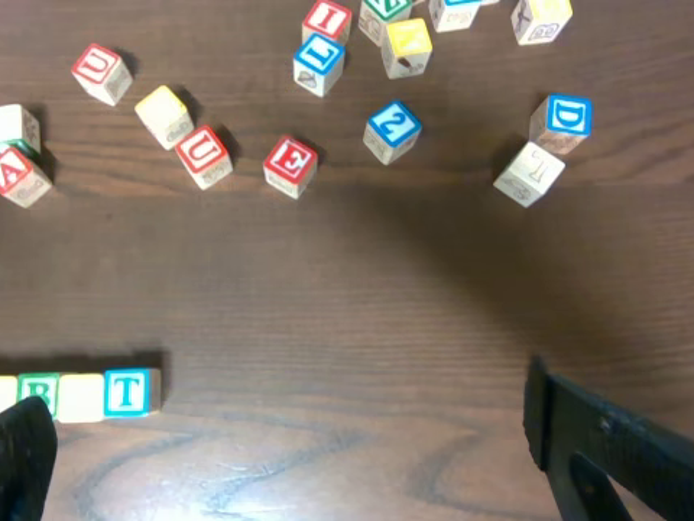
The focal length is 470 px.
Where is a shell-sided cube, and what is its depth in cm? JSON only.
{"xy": [161, 109], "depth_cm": 35.6}
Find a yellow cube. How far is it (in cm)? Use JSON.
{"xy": [80, 397], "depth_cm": 30.8}
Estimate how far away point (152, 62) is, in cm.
40.3
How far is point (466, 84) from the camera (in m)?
0.385
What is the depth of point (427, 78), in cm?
38.8
